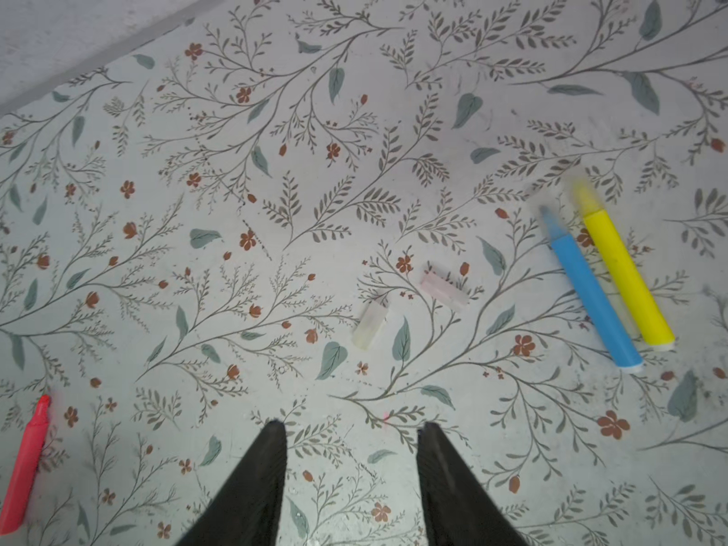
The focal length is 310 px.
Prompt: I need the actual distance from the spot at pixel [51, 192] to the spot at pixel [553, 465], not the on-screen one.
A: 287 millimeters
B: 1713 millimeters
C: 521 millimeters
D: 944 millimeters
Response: C

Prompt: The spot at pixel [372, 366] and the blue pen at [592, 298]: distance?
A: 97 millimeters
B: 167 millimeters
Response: B

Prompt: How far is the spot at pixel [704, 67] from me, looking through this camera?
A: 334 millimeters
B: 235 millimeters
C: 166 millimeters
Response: B

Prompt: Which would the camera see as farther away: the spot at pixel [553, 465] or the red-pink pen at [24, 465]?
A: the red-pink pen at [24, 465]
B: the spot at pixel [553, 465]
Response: A

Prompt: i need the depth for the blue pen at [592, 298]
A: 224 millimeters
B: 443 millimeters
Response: A

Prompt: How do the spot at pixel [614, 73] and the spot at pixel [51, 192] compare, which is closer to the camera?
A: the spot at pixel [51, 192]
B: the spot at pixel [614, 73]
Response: B

